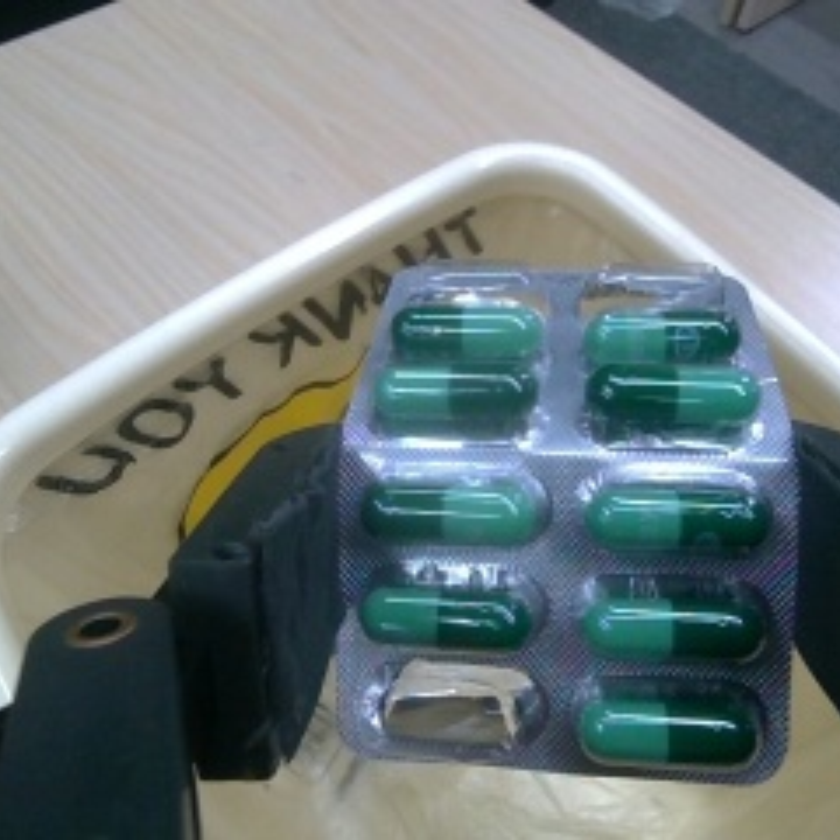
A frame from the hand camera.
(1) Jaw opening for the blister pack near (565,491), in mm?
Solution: 53 millimeters
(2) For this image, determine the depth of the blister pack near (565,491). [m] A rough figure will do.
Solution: 0.09 meters
